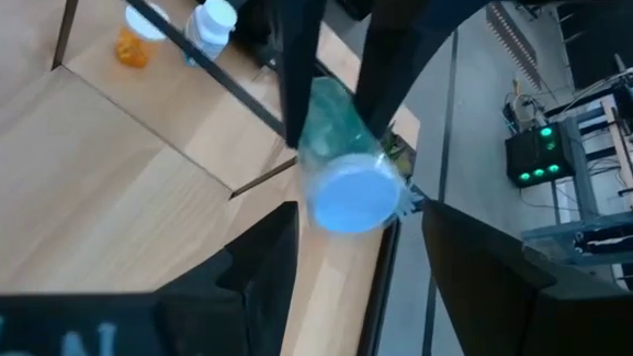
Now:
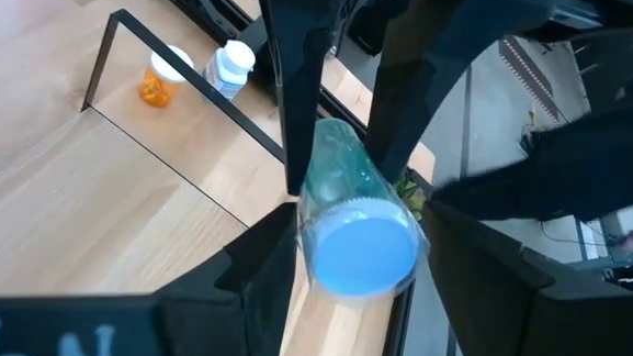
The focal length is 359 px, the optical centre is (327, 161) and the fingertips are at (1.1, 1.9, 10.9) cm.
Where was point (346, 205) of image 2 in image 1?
[340, 160]
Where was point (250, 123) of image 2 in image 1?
[235, 85]
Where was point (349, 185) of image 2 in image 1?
[342, 142]
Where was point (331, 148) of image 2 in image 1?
[326, 108]
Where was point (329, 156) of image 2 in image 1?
[324, 115]
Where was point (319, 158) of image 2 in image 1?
[315, 116]
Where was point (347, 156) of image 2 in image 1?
[340, 115]
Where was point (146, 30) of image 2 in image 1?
out of view
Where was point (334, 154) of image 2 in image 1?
[328, 113]
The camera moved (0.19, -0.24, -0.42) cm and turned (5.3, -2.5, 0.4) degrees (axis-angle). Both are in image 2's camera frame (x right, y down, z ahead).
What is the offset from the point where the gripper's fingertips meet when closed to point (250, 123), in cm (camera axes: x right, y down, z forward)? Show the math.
In image 1: (235, 85)
Lens distortion: small
Without the rotation = (235, 85) rotated by (-5.3, 2.5, -0.4) degrees = (252, 120)
Shift in y = 120 - 123 = -3 px, too small to triangulate
Depth ≈ 28.0 cm
Right of the camera = (x - centre x) × depth / focal length = (250 - 327) × 28.0 / 359 = -6.0 cm
Down from the camera = (y - centre y) × depth / focal length = (123 - 161) × 28.0 / 359 = -3.0 cm
From the fingertips = (right, down, depth) - fingertips = (-6.0, -3.0, 28.0) - (1.1, 1.9, 10.9) = (-7.1, -4.9, 17.1) cm
Between the fingers? no
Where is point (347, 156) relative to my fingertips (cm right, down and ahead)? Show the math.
In image 1: (340, 115)
Lens distortion: small
Without the rotation = (340, 115) rotated by (-5.3, 2.5, -0.4) degrees = (355, 148)
Shift in x = 355 - 347 = 8 px, too small to triangulate
Depth ≈ 11.4 cm
Right of the camera = (x - centre x) × depth / focal length = (347 - 327) × 11.4 / 359 = 0.6 cm
Down from the camera = (y - centre y) × depth / focal length = (156 - 161) × 11.4 / 359 = -0.2 cm
From the fingertips = (right, down, depth) - fingertips = (0.6, -0.2, 11.4) - (1.1, 1.9, 10.9) = (-0.5, -2.1, 0.5) cm
Between the fingers? maybe
